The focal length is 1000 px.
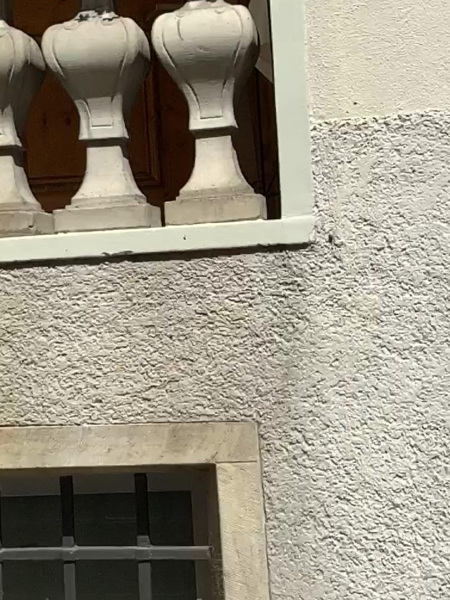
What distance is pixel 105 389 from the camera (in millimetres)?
2388

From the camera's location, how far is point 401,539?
2.28 meters

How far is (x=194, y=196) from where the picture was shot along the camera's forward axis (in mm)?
2456

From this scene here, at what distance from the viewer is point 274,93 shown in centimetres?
232

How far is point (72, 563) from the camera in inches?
102

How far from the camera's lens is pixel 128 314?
2.38 metres

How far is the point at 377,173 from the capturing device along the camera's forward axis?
7.48ft

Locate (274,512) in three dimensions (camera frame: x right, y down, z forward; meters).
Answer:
(0.11, 0.49, 2.33)

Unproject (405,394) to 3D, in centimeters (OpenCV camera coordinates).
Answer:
(41, 21, 228)

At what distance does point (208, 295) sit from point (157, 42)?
0.62m

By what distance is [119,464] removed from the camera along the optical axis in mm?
2381

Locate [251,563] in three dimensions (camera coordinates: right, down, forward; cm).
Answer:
(6, 60, 233)

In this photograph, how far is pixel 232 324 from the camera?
2.34 meters
